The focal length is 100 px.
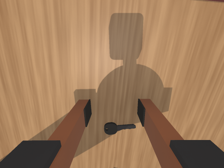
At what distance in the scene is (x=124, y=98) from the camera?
0.13 metres

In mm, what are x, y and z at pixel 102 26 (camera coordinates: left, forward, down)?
(11, 103, -61)

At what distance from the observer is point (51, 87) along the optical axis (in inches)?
4.82

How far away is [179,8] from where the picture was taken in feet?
0.32

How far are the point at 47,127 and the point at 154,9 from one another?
7.82 inches

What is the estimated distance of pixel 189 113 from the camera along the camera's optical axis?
0.436 ft

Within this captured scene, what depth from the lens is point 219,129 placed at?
0.460 feet

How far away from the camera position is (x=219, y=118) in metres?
0.14

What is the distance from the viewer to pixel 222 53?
11.0cm

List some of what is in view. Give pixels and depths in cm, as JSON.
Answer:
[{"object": "key", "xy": [116, 127], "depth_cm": 13.6}]

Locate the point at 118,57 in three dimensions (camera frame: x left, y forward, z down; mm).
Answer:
(-8, 112, -31)

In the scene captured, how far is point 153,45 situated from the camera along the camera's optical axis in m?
0.11
